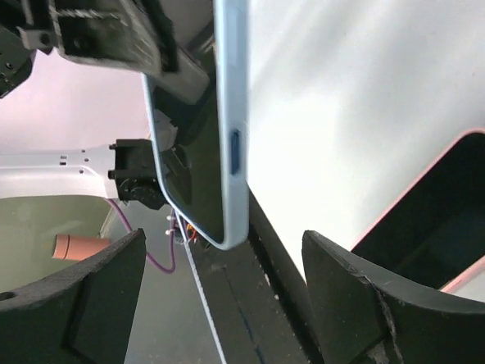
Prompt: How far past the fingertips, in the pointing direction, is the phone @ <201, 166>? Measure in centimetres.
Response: 1.8 cm from the fingertips.

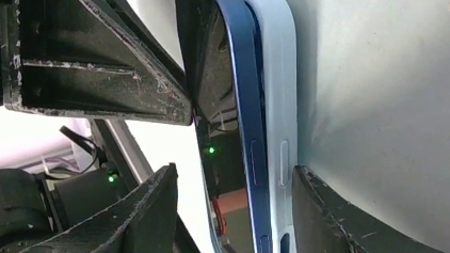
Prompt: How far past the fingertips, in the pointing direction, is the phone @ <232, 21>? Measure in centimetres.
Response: 2.5 cm from the fingertips.

